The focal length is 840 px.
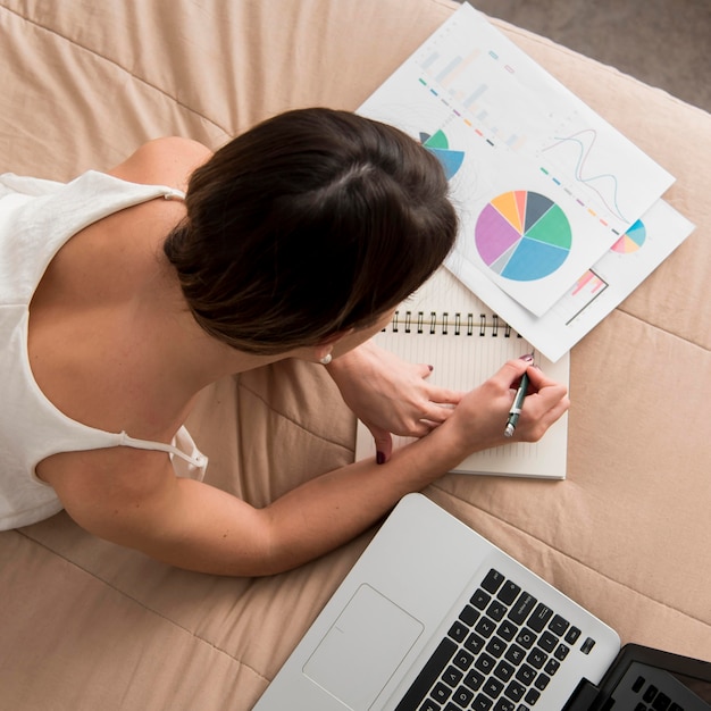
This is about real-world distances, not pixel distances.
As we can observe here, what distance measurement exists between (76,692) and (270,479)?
31 cm

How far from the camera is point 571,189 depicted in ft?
3.33

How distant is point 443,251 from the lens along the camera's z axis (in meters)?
0.69

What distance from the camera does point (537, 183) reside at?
1.02 meters

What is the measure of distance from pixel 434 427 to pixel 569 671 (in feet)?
0.99

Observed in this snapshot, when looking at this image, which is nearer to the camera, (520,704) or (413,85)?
(520,704)

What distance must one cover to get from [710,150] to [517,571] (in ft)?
1.83

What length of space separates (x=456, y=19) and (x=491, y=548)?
655mm

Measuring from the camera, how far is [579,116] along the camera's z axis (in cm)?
103

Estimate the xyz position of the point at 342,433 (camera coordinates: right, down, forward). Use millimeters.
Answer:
(-16, 94, 1011)

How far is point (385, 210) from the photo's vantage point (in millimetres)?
615

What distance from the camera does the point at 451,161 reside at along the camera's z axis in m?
1.04

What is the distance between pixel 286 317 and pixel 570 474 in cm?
47

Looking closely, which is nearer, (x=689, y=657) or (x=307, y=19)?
(x=689, y=657)

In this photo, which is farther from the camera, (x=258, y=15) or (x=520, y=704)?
(x=258, y=15)

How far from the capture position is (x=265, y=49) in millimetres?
1077

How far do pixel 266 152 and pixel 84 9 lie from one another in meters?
0.62

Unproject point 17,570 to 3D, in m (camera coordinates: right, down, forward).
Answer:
(-0.39, 0.25, 0.97)

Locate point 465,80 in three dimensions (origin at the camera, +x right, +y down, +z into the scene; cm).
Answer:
(14, -35, 105)

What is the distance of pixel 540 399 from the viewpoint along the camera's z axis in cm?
94

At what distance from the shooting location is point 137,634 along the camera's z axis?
941mm
